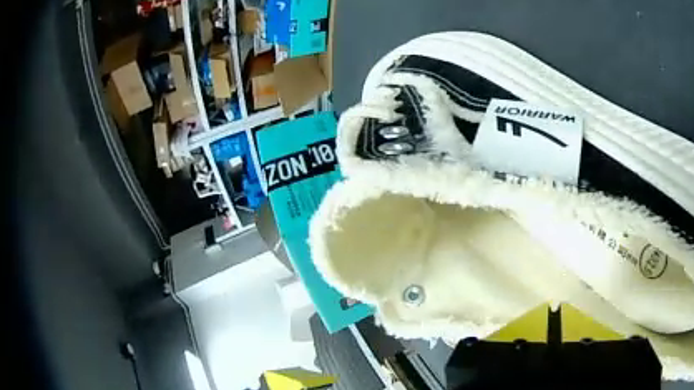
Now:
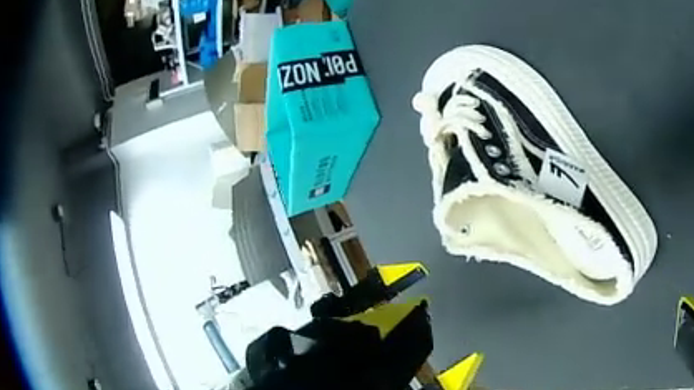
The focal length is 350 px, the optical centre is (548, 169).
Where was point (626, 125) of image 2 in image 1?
[622, 21]
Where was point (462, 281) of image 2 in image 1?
hidden
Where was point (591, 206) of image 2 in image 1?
[602, 171]
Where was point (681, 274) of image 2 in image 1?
out of view
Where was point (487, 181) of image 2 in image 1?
[358, 169]
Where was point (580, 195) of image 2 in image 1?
[572, 157]
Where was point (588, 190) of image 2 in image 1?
[587, 145]
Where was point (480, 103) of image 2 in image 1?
[400, 90]
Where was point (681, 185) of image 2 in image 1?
out of view
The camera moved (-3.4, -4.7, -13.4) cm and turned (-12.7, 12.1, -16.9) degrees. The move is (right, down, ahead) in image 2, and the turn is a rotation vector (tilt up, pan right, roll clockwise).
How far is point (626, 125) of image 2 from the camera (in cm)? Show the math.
Same point in image 1: (622, 21)
Lens distortion: too large to triangulate
Estimated depth ≈ 25.4 cm
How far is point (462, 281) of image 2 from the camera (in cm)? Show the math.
Same point in image 1: hidden, so can't triangulate
Estimated depth ≈ 45.9 cm
